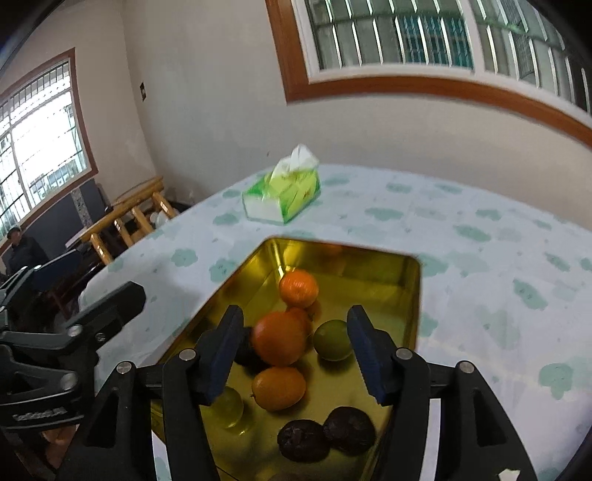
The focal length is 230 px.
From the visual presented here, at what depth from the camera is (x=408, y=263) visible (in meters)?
0.204

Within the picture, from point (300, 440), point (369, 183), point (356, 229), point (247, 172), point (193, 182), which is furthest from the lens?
point (193, 182)

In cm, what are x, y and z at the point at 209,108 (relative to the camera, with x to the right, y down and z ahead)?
(-51.3, -86.3, 110.7)

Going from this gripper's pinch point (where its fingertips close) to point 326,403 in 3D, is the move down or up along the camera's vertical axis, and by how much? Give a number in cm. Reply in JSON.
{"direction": "down", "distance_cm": 8.4}

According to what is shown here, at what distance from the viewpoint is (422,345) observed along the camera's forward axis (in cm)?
17.2

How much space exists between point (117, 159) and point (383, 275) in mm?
2812

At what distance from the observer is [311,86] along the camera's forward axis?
2.312 feet

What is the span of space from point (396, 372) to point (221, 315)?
0.182 meters

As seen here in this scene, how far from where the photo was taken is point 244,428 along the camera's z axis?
0.456ft

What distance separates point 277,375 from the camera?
0.149m

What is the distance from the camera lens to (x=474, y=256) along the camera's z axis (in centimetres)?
24.1

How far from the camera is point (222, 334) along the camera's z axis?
0.090 meters

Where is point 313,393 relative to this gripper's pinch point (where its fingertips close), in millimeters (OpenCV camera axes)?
(14, 79, 30)

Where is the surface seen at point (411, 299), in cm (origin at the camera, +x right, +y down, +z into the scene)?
(12.1, 4.9, 21.1)

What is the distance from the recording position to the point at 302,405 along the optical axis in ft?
0.499

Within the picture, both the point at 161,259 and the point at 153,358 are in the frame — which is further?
the point at 161,259

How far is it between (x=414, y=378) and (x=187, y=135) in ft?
6.036

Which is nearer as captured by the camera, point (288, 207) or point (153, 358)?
point (153, 358)

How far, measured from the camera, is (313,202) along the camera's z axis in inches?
17.28

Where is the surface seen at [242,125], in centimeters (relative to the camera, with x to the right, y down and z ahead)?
(-27.6, -66.2, 104.4)

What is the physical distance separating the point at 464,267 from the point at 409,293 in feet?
0.327

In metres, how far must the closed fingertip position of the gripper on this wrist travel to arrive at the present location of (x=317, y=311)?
0.105

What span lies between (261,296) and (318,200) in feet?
0.836

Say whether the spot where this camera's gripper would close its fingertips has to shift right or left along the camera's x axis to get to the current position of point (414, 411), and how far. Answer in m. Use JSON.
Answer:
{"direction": "right", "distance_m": 0.034}

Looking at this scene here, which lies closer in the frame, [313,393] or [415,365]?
[415,365]

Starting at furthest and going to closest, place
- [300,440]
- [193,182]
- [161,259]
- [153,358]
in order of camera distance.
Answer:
[193,182]
[161,259]
[153,358]
[300,440]

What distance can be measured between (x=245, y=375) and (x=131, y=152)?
2798 millimetres
